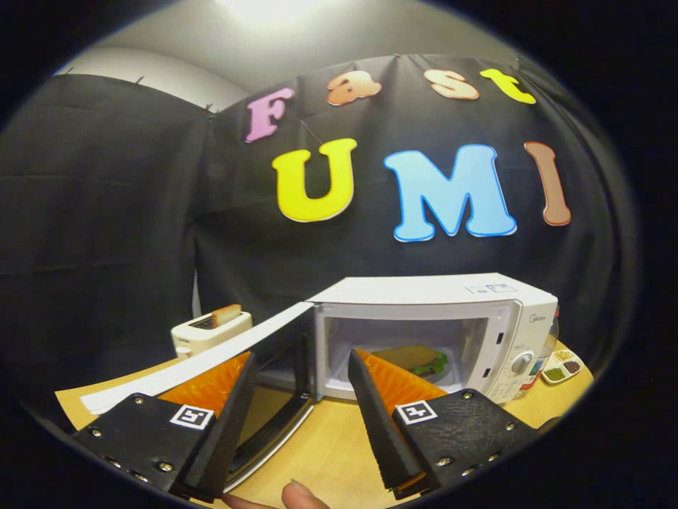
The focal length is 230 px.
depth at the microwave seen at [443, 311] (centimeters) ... 28.4
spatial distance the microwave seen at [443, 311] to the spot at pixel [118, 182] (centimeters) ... 111.9
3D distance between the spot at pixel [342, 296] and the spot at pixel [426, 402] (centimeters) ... 29.7
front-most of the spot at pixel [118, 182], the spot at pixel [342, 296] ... spot at pixel [342, 296]
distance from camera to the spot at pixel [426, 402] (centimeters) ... 7.2
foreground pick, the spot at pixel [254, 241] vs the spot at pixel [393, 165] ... spot at pixel [393, 165]
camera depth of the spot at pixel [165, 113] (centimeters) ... 69.8
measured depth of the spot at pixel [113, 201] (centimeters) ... 54.4
